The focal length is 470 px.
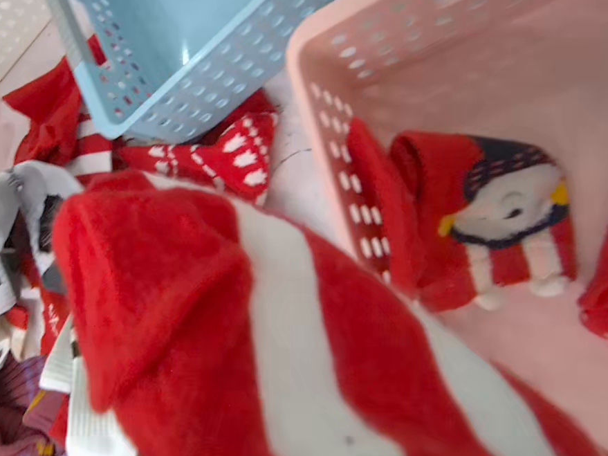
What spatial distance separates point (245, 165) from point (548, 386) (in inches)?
7.02

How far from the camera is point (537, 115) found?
267mm

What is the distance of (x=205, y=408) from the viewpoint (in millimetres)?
74

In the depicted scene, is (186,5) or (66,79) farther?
(66,79)

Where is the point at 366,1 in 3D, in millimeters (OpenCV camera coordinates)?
(27, -95, 213)

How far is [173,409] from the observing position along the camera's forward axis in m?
0.073

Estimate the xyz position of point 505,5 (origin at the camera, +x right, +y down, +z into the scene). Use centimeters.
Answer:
(9.5, -10.3, 25.2)

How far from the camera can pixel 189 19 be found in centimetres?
33.7

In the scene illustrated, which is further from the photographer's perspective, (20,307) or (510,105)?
(20,307)

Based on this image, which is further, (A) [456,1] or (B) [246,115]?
(B) [246,115]

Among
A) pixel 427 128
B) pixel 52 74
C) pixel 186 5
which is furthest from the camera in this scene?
pixel 52 74

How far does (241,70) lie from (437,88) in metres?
0.109

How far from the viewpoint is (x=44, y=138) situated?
326 mm

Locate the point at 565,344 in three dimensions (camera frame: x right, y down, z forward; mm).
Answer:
(112, 46, 264)

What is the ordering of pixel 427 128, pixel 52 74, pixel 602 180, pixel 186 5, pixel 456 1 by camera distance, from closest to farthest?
pixel 456 1 → pixel 602 180 → pixel 427 128 → pixel 186 5 → pixel 52 74

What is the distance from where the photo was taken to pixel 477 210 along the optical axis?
0.233 metres

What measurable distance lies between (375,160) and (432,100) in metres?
0.091

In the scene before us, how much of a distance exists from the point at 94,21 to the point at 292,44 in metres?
0.186

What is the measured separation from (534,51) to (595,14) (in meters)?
0.027

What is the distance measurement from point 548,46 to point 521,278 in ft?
0.357

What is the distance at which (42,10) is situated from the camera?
15.17 inches

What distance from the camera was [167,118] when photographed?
10.77 inches

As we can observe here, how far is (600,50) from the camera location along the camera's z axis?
0.851 ft
